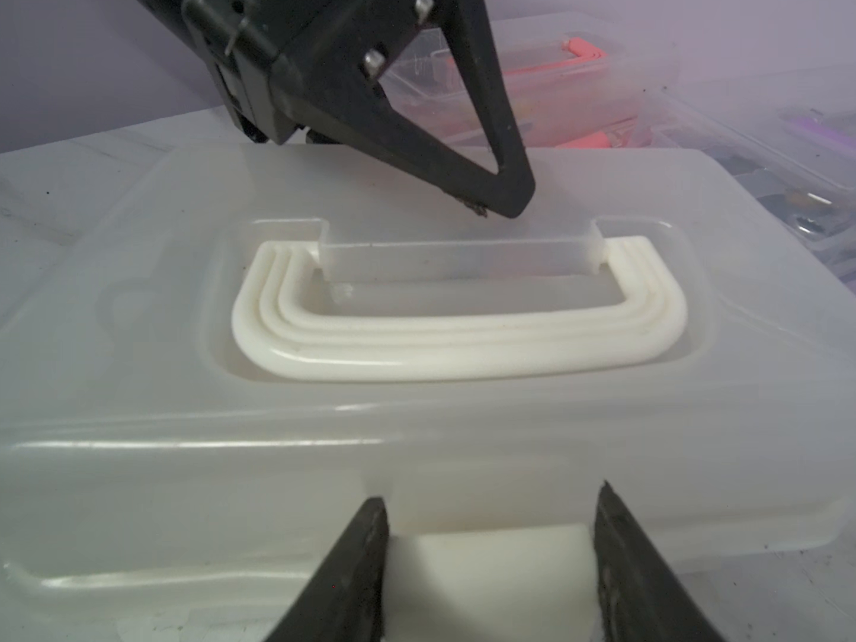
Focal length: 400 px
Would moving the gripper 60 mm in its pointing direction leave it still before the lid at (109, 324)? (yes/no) no
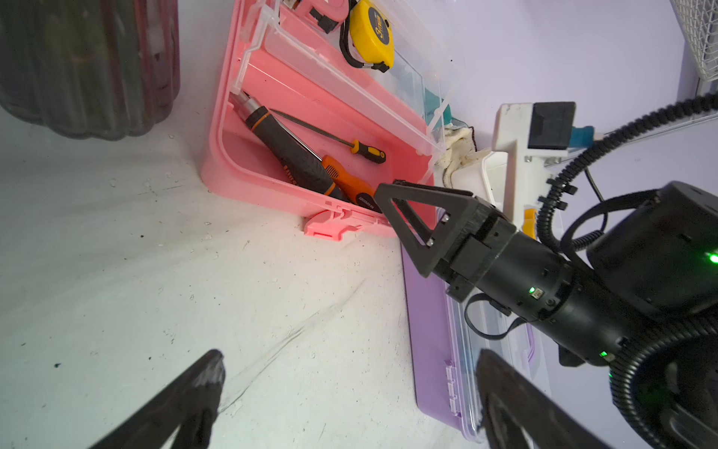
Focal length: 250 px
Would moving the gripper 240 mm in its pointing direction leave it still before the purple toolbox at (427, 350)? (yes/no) no
